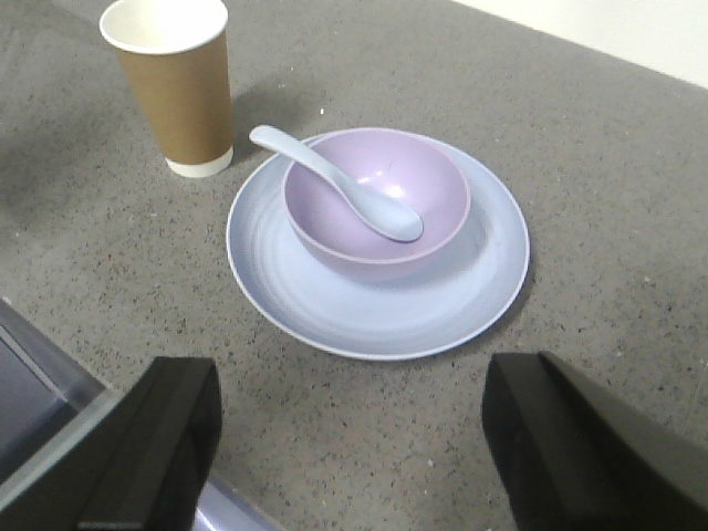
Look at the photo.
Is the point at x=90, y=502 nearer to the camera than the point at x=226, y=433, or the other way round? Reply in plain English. The point at x=90, y=502, by the look of it.
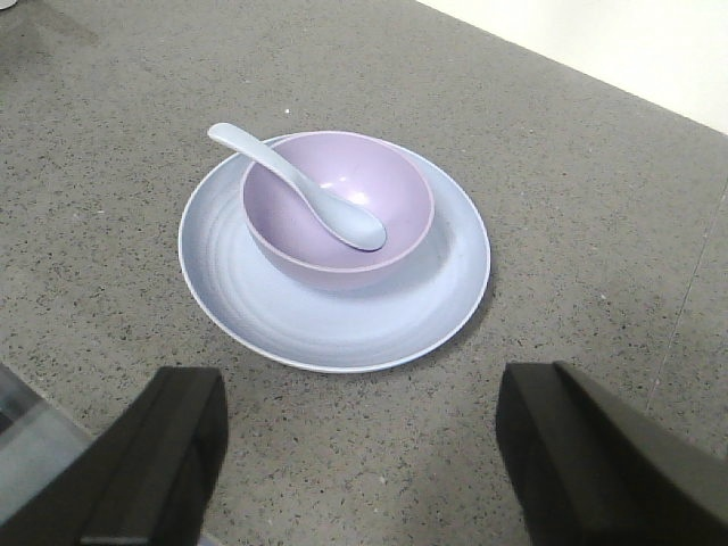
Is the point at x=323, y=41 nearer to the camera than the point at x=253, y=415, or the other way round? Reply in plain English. The point at x=253, y=415, by the look of it.
